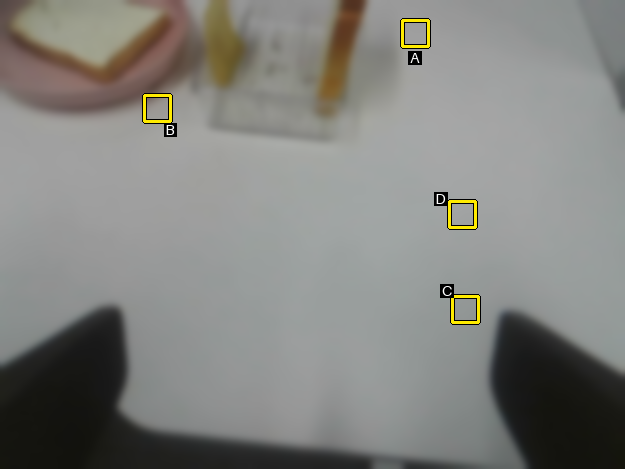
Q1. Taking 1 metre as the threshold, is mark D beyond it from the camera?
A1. Nope.

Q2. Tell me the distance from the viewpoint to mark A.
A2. 0.574 metres.

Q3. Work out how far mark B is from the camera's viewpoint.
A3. 0.492 metres.

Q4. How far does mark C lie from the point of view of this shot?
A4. 0.389 metres.

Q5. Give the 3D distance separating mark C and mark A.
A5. 0.305 metres.

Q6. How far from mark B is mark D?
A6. 0.260 metres.

